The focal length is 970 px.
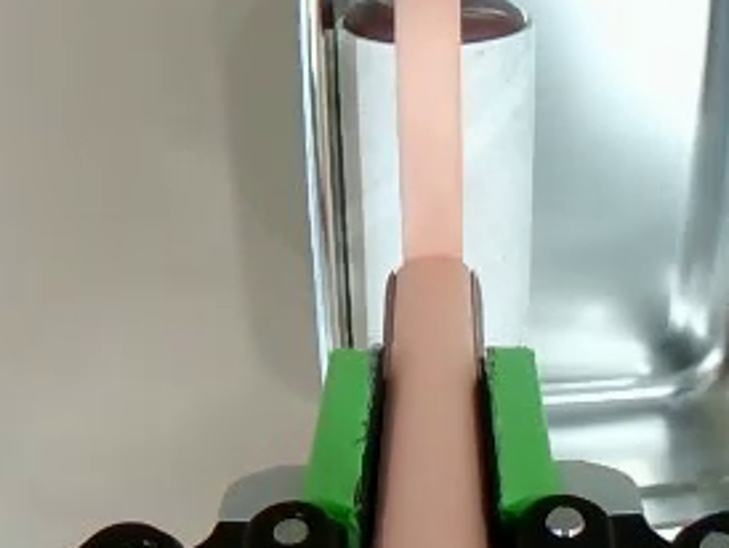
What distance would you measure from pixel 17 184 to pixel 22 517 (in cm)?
13.2

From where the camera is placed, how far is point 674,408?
0.925 ft

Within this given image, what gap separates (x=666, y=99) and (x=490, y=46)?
0.090 metres

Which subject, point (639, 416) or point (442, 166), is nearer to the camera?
point (442, 166)

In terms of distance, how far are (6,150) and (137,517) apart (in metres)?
0.137

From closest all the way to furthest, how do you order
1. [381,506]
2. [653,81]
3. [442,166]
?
1. [381,506]
2. [442,166]
3. [653,81]

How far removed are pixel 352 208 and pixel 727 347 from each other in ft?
0.439

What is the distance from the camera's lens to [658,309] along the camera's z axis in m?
0.280

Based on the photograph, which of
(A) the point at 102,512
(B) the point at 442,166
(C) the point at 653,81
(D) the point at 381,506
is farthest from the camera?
(A) the point at 102,512

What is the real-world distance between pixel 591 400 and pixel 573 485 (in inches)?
6.79

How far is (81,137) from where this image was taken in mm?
259

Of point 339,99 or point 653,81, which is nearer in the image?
point 339,99

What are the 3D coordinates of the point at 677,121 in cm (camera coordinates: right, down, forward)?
(8.6, -4.1, 25.2)

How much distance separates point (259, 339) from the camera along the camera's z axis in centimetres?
28.8

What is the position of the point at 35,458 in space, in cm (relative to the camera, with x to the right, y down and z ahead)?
(-11.2, 6.5, 31.5)

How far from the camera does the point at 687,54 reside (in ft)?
0.796

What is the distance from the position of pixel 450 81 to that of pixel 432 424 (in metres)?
0.063

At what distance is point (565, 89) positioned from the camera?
9.78 inches

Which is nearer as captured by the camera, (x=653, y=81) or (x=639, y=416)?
(x=653, y=81)

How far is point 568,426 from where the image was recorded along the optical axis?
0.283 metres

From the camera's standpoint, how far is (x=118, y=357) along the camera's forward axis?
29.4cm

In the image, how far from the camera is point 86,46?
0.811ft

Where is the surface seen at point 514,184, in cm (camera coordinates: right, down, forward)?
(3.1, -1.8, 19.9)
